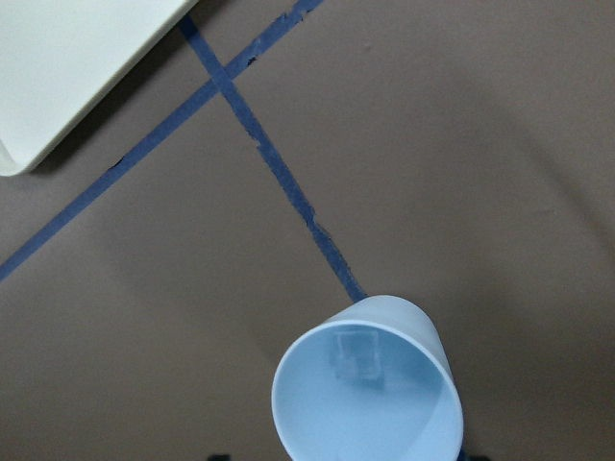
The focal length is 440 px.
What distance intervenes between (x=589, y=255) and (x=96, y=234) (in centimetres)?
29.9

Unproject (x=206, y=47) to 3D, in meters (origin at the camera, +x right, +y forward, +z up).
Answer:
(-0.062, 0.267, 0.109)

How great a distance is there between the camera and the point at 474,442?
0.244m

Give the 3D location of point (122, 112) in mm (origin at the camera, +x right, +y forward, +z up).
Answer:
(-122, 290, 76)

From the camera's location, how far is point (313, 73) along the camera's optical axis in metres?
0.249

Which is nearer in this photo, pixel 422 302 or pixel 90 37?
pixel 422 302

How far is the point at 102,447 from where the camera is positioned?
32.7 cm

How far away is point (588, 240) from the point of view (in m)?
0.217

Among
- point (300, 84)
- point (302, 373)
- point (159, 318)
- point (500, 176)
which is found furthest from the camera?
point (159, 318)

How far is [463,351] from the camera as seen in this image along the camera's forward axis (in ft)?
0.790

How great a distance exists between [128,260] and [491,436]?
247mm

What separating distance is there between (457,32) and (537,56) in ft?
0.131

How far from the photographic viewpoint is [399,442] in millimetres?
201

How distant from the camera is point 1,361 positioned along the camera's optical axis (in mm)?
350

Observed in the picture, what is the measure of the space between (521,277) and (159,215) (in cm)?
21.9

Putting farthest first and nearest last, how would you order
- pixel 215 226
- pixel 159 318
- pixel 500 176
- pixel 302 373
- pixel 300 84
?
pixel 159 318, pixel 215 226, pixel 300 84, pixel 500 176, pixel 302 373

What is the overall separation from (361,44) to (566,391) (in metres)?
0.211

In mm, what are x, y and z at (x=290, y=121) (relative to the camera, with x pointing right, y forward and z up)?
(-10, 256, 62)

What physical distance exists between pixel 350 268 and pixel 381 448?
0.310 ft

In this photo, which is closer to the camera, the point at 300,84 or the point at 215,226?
the point at 300,84

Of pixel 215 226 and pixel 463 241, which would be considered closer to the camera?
pixel 463 241

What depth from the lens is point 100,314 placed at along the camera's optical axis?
0.314 meters

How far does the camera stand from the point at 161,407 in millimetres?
307
